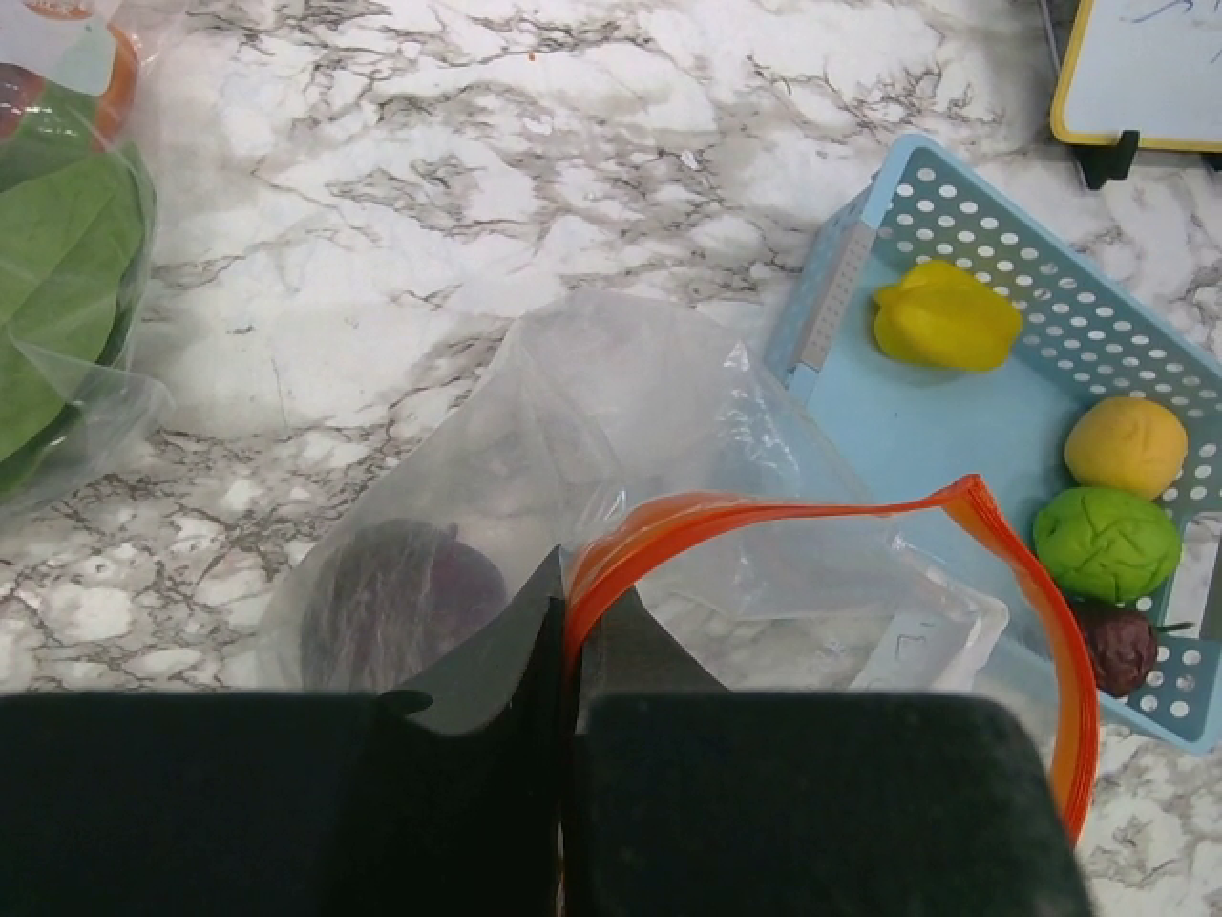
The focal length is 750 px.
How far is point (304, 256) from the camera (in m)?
0.338
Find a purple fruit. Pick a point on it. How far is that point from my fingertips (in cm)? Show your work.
Where the fingertips would meet: pixel (581, 562), depth ≈ 14.9 cm
Purple fruit: pixel (392, 602), depth ≈ 33.4 cm
Forward = object depth − fingertip depth = 33.4 − 14.9 = 18.5 cm
Right of the fingertips ≈ -9.4 cm
Down from the fingertips ≈ 4.1 cm
Straight-line distance = √(forward² + right² + down²) = √(18.5² + (-9.4)² + 4.1²) = 21.2 cm
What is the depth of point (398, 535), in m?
0.339
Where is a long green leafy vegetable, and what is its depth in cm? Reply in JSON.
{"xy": [58, 268], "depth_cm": 24.5}
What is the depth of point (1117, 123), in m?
0.492
